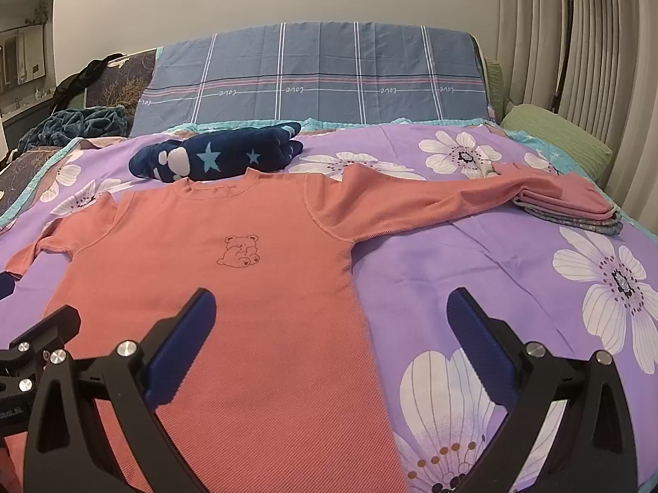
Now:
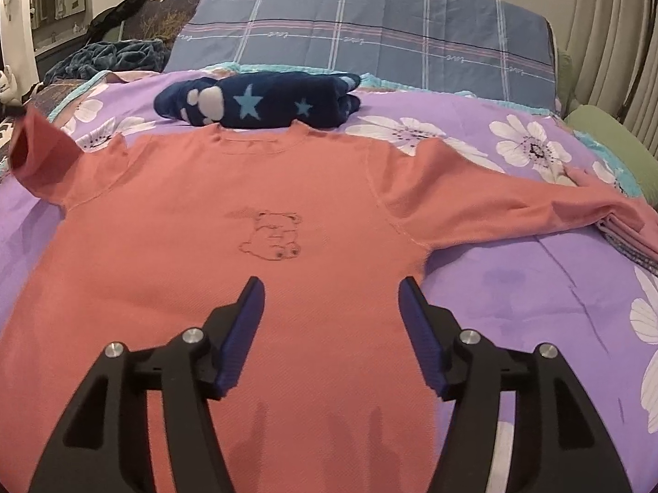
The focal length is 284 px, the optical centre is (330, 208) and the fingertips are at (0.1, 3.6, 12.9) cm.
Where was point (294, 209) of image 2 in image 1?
[253, 232]
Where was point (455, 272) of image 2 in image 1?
[377, 255]
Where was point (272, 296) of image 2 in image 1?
[241, 293]
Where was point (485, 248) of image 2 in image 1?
[402, 236]
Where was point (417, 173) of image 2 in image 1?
[343, 192]
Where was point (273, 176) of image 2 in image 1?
[235, 211]
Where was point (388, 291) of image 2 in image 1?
[325, 274]
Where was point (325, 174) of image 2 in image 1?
[274, 204]
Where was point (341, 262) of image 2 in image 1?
[289, 261]
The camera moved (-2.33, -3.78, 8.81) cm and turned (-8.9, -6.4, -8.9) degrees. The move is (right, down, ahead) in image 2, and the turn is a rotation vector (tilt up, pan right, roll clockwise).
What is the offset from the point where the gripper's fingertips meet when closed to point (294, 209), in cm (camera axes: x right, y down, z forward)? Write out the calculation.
Same point in image 1: (253, 232)
Lens distortion: small
Corrected for the turn = (253, 232) rotated by (8.9, 6.4, 8.9) degrees = (287, 178)
Disparity in y = 178 - 209 = -31 px
Pixels from centre = 178 - 208 = -30 px
Depth = (focal length * move down - pixels from centre * move ahead) / disparity = (284 * (-3.78) - (-30) * 8.81) / (-31) = (-1073.52 - (-264.3)) / (-31) = -809.22 / (-31) = 26.1 cm
Right of the camera = (x - centre x) * depth / focal length = (294 - 330) * 26.1 / 284 = -3.3 cm
Down from the camera = (y - centre y) * depth / focal length = (209 - 208) * 26.1 / 284 = 0.1 cm
From the fingertips = (right, down, depth) - fingertips = (-3.3, 0.1, 26.1) - (0.1, 3.6, 12.9) = (-3.4, -3.5, 13.2) cm
Between the fingers? no
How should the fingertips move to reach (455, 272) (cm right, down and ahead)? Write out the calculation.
Same point in image 1: (377, 255)
Lens distortion: too large to triangulate
Estimated depth ≈ 20.9 cm
Right of the camera ≈ 10.1 cm
Down from the camera ≈ 5.1 cm
From the fingertips = (right, down, depth) - fingertips = (10.1, 5.1, 20.9) - (0.1, 3.6, 12.9) = (10.0, 1.5, 8.0) cm
Between the fingers? no
